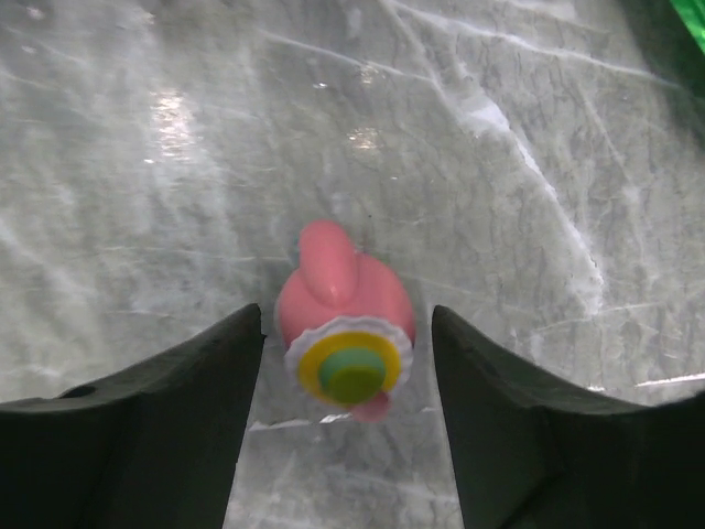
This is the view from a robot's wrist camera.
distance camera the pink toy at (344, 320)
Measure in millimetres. 107 mm, roughly.
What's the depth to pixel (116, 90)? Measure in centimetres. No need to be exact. Around 14 cm.
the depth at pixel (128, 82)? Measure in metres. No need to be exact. Around 0.14 m.
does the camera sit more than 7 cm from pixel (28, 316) Yep
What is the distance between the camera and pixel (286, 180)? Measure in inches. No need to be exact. It's roughly 6 in from the lens.
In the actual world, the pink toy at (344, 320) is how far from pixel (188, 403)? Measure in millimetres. 39 mm or so.
